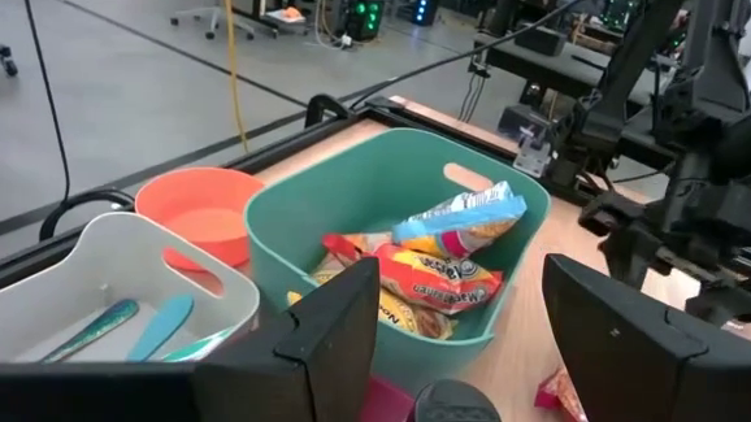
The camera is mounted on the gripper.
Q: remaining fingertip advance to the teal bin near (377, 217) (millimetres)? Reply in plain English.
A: Along the tool axis, the teal bin near (377, 217) sits beyond the tool tip by 352 millimetres.
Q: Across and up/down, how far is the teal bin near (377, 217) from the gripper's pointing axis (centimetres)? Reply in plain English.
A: The sideways and vertical offset from the gripper's axis to the teal bin near (377, 217) is 6.0 centimetres to the left and 13.5 centimetres down.
